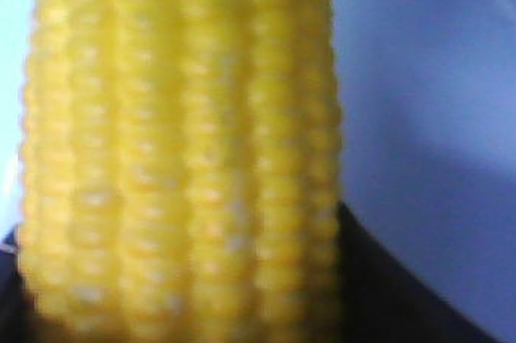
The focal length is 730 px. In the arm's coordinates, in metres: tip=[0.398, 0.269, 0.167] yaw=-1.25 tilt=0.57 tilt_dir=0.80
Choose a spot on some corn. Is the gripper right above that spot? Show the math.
Corn: at (184, 75)
Going straight down, the gripper lands at: (242, 250)
Gap right in the picture ≈ 0.008 m (measured parallel to the ground, though from here the point appears left of the landing spot)
Gap up in the picture ≈ 0.028 m
Picture right, in the arm's axes = (cos(yaw), sin(yaw)) = (cos(-1.25), sin(-1.25)) = (0.315, -0.949)
Picture up, in the arm's axes = (-sin(yaw), cos(yaw)) = (0.949, 0.315)
Move = gap right × picture right + gap up × picture up = 0.008 × (0.315, -0.949) + 0.028 × (0.949, 0.315) = (0.029, 0.001) m
New position = tip + move = (0.398, 0.269) + (0.029, 0.001) = (0.427, 0.270) m
Length of the move = √(0.029² + 0.001²) = 0.029 m
Lined up (within 0.02 m)? 0.029 ≥ 0.02, so no
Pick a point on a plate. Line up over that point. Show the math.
Plate: at (489, 106)
Going straight down, the gripper lands at: (242, 250)
Gap right in the picture ≈ 0.049 m
Gap up in the picture ≈ 0.028 m
Picture right, in the arm's axes = (cos(yaw), sin(yaw)) = (cos(-1.25), sin(-1.25)) = (0.315, -0.949)
Picture up, in the arm's axes = (-sin(yaw), cos(yaw)) = (0.949, 0.315)
Move = gap right × picture right + gap up × picture up = 0.049 × (0.315, -0.949) + 0.028 × (0.949, 0.315) = (0.042, -0.038) m
New position = tip + move = (0.398, 0.269) + (0.042, -0.038) = (0.440, 0.231) m
Length of the move = √(0.042² + (-0.038)²) = 0.057 m
Lined up before moving (within 0.02 m)? 0.057 ≥ 0.02, so no
